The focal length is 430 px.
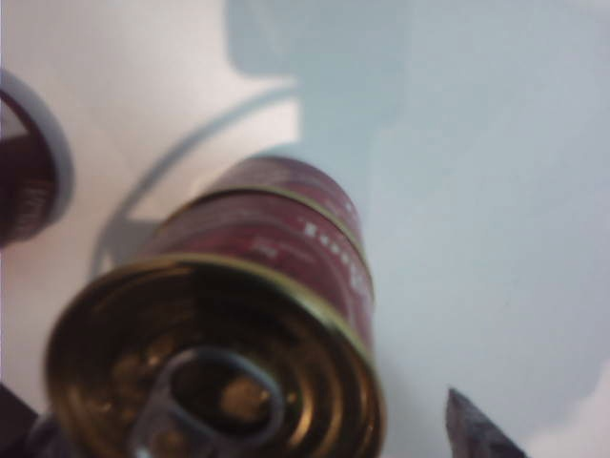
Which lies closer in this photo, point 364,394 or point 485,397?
point 364,394

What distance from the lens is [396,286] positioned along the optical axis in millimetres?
140

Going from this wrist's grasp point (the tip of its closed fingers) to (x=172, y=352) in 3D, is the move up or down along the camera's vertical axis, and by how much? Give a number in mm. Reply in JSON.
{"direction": "up", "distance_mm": 17}

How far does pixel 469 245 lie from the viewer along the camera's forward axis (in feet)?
0.44

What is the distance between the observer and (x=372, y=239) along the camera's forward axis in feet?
0.44

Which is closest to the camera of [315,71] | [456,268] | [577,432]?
[315,71]

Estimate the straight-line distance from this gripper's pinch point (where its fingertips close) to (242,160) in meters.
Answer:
0.07

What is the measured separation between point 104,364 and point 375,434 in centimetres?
4.5

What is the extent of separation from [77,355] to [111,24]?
0.287 ft

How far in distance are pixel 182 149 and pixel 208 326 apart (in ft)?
0.24

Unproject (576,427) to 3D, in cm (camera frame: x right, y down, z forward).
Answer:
(9.7, 7.3, 15.8)

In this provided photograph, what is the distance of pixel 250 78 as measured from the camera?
4.64 inches

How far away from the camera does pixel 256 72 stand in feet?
0.38

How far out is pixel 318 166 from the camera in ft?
0.41

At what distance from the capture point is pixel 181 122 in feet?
0.41

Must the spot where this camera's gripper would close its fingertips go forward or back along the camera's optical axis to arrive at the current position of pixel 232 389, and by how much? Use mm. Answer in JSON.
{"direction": "back", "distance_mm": 25}

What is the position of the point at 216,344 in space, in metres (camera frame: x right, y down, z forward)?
(-0.015, 0.018, 0.068)

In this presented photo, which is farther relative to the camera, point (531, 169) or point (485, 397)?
point (485, 397)

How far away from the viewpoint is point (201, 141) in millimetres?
125

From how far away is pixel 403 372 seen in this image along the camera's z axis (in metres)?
0.15

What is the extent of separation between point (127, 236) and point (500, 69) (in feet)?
0.39

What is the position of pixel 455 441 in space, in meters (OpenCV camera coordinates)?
(0.031, 0.046, 0.094)

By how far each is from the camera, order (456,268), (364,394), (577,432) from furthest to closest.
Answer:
(577,432) > (456,268) > (364,394)

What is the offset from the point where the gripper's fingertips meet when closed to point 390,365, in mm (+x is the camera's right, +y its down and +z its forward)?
(37, 11, 56)

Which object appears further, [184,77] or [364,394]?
[184,77]

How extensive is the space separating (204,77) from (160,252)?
6.8 centimetres
